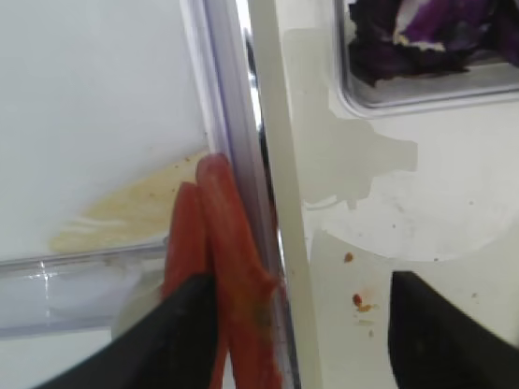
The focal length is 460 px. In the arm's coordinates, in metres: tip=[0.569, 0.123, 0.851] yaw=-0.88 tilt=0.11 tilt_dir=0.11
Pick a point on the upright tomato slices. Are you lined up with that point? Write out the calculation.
Upright tomato slices: at (238, 306)
Spot straight below the gripper: (291, 224)
Offset right in the picture ≈ -0.018 m
Offset up in the picture ≈ -0.010 m
Picture right, in the arm's axes = (cos(yaw), sin(yaw)) = (cos(-0.88), sin(-0.88)) = (0.637, -0.771)
Picture up, in the arm's axes = (-sin(yaw), cos(yaw)) = (0.771, 0.637)
Move = offset right × picture right + offset up × picture up = -0.018 × (0.637, -0.771) + (-0.010) × (0.771, 0.637) = (-0.019, 0.008) m
Goal = tip + move = (0.569, 0.123) + (-0.019, 0.008) = (0.550, 0.131) m
Length of the move = √((-0.019)² + 0.008²) = 0.021 m
Lined up (within 0.02 m)? 0.021 ≥ 0.02, so no
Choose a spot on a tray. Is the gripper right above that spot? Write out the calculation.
Tray: at (421, 211)
Spot straight below the gripper: (291, 224)
Offset right in the picture ≈ 0.052 m
Offset up in the picture ≈ 0.005 m
Picture right, in the arm's axes = (cos(yaw), sin(yaw)) = (cos(-0.88), sin(-0.88)) = (0.637, -0.771)
Picture up, in the arm's axes = (-sin(yaw), cos(yaw)) = (0.771, 0.637)
Move = offset right × picture right + offset up × picture up = 0.052 × (0.637, -0.771) + 0.005 × (0.771, 0.637) = (0.037, -0.037) m
Goal = tip + move = (0.569, 0.123) + (0.037, -0.037) = (0.606, 0.086) m
Length of the move = √(0.037² + (-0.037)²) = 0.052 m
Lined up (within 0.02 m)? 0.052 ≥ 0.02, so no
